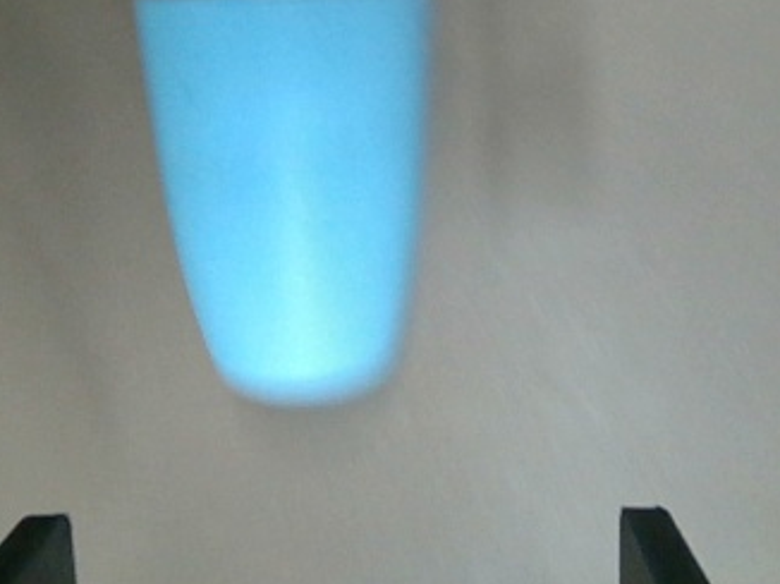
the small light-blue tapered plastic cup at (288, 187) left or right of hand: Left
end effector to the small light-blue tapered plastic cup at (288, 187) axial: 0.064 m
